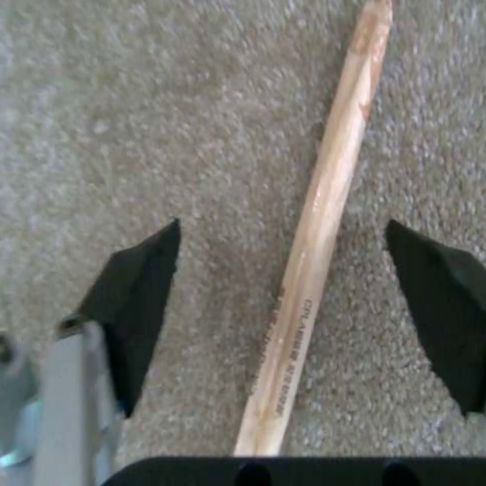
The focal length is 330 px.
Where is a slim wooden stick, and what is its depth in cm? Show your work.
Location: (327, 202)
Opposite edges: (298, 223), (337, 234)
Size in pixels = √((337 − 298)² + (234 − 223)²) = 41 px
True size ≈ 1.5 cm
Depth = focal length × true size / size in pixels = 330 × 1.5 / 41 = 12.1 cm
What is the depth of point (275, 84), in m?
0.144
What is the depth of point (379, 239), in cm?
13.0
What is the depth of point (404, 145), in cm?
13.1
